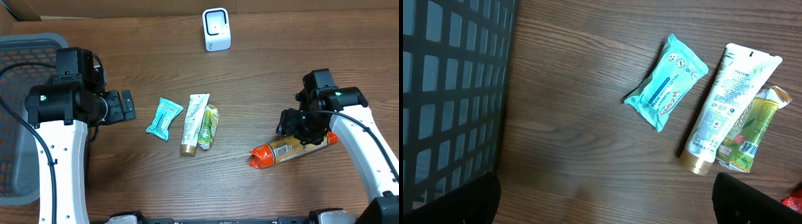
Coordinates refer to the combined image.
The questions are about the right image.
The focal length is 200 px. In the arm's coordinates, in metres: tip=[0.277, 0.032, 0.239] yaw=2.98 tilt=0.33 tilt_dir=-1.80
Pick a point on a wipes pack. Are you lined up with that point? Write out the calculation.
Wipes pack: at (666, 82)
Going straight down, the gripper lands at: (599, 113)
Offset right in the picture ≈ 0.101 m
Offset up in the picture ≈ 0.054 m
Picture right, in the arm's axes = (cos(yaw), sin(yaw)) = (cos(2.98), sin(2.98)) = (-0.987, 0.161)
Picture up, in the arm's axes = (-sin(yaw), cos(yaw)) = (-0.161, -0.987)
Move = offset right · picture right + offset up · picture up = 0.101 · (-0.987, 0.161) + 0.054 · (-0.161, -0.987) = (-0.108, -0.037) m
Target = tip + move = (0.277, 0.032) + (-0.108, -0.037) = (0.169, -0.005) m
Length of the move = √((-0.108)² + (-0.037)²) = 0.114 m
Lined up (within 0.02 m)? 0.114 ≥ 0.02, so no
